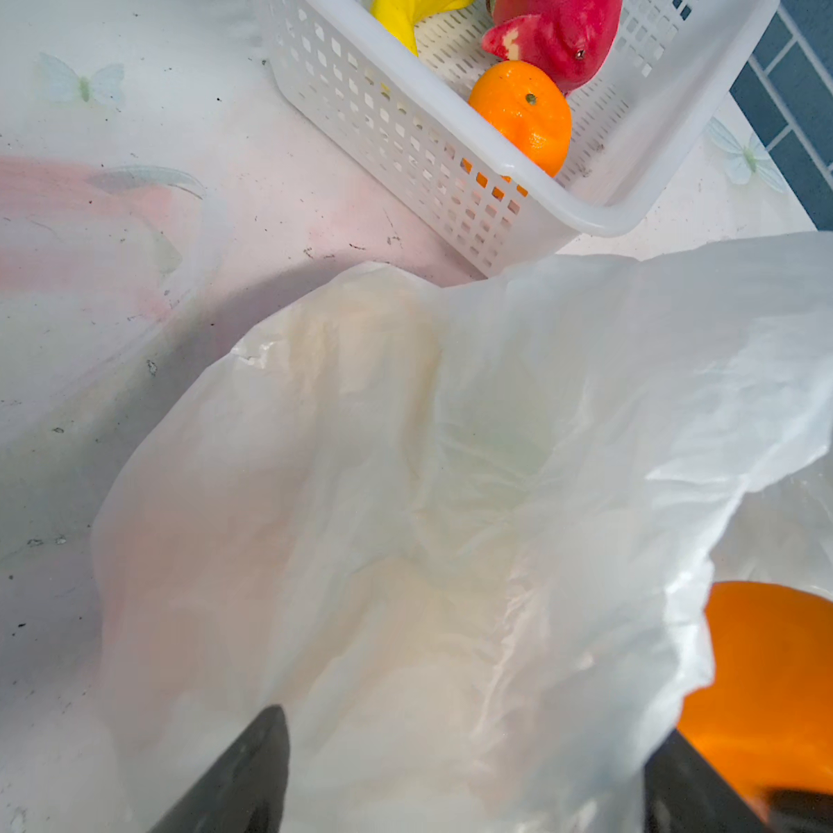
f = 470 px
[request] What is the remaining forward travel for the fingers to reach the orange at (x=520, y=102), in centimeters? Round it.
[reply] Approximately 28 cm.
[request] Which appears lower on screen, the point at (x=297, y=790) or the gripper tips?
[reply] The point at (x=297, y=790) is lower in the shot.
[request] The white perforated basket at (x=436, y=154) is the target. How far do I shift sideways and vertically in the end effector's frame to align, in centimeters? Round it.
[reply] It's 1 cm left and 11 cm up in the gripper's frame.
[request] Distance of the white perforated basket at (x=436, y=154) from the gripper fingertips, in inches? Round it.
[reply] Something like 10 in.
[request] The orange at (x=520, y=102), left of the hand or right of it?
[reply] My answer: right.
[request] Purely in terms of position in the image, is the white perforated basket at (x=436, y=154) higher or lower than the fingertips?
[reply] The white perforated basket at (x=436, y=154) is higher in the image.
